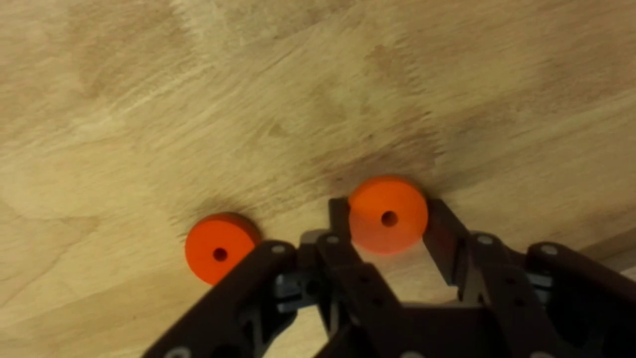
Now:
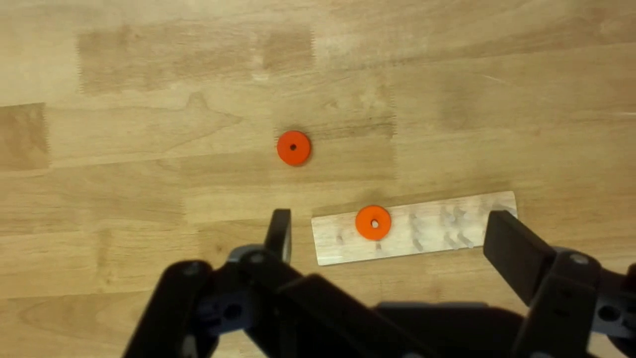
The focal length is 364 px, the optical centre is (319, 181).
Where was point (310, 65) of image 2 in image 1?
[188, 57]
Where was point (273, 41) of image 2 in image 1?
[79, 26]
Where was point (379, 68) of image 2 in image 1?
[356, 5]
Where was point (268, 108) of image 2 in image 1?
[138, 182]
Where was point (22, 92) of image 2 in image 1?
out of view
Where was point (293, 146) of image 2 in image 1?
[220, 252]
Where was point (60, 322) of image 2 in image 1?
out of view
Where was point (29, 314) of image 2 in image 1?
out of view
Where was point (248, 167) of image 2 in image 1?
[154, 306]
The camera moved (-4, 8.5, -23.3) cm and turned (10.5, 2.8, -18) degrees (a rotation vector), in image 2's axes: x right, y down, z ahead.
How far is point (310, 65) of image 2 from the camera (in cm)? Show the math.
In image 1: (188, 57)
Lens distortion: small
Corrected for the turn = (188, 57) rotated by (-10.5, -2.8, 18) degrees = (209, 90)
Parallax in x = 209 - 310 = -101 px
Pixels from centre = 209 - 319 = -110 px
Depth = (focal length × move right - pixels from centre × move ahead) / parallax = (364 × (-4) - (-110) × (-23.3)) / (-101) = (-1456 - 2563) / (-101) = -4019 / (-101) = 39.8 cm
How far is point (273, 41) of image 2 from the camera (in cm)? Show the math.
In image 1: (79, 26)
Lens distortion: small
Corrected for the turn = (79, 26) rotated by (-10.5, -2.8, 18) degrees = (120, 31)
Parallax in x = 120 - 273 = -153 px
Pixels from centre = 120 - 319 = -199 px
Depth = (focal length × move right - pixels from centre × move ahead) / parallax = (364 × (-4) - (-199) × (-23.3)) / (-153) = (-1456 - 4636.7) / (-153) = -6092.7 / (-153) = 39.8 cm
